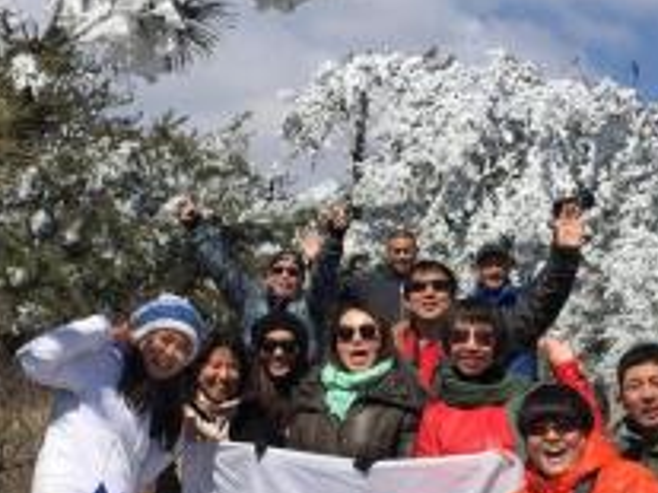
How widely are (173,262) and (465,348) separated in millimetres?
6234

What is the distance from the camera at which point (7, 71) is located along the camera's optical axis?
3266 millimetres

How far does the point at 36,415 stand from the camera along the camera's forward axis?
16279 millimetres

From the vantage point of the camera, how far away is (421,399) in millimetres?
5500

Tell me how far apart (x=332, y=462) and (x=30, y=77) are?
8.21 feet

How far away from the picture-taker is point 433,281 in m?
6.15

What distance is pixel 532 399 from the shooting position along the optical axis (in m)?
4.11

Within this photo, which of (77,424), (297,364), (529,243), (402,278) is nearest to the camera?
(77,424)

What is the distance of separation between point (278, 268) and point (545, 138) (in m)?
7.93

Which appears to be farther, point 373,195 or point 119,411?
point 373,195

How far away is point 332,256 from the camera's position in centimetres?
689

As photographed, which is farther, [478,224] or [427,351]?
[478,224]

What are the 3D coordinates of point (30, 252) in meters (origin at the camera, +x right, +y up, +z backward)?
(-1.46, -0.03, -7.72)

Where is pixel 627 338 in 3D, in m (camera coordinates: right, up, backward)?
(1.98, -0.61, -10.42)

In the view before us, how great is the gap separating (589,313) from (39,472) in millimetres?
6985

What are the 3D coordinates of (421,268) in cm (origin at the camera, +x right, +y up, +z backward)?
(37, -9, -627)

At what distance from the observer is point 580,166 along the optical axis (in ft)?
45.8

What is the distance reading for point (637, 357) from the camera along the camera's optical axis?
14.8 feet

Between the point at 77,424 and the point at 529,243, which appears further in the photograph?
the point at 529,243

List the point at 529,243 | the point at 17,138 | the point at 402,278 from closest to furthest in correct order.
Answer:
the point at 17,138, the point at 402,278, the point at 529,243

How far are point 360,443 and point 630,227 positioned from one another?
7192 mm

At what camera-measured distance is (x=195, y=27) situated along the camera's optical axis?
3.55m

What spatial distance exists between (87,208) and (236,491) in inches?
148
